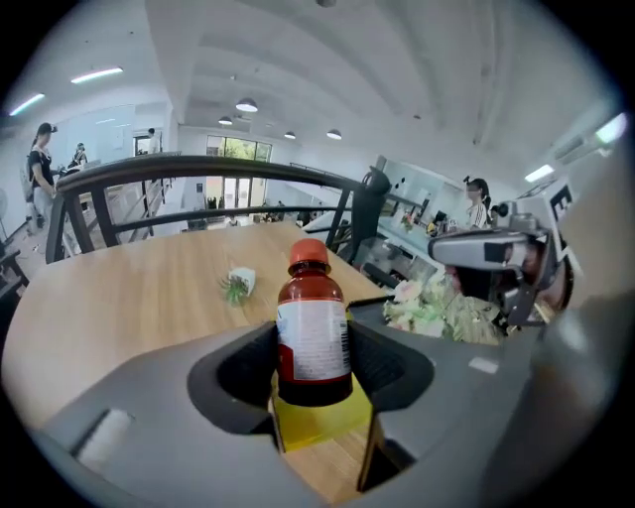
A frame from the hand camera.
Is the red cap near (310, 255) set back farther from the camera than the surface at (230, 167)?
Nope.
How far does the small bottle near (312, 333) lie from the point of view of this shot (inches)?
2.9
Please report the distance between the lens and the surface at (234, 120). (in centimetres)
408.3
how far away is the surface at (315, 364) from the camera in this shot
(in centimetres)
7.2
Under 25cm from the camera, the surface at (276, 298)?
Nope.
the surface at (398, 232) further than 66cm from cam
Yep.
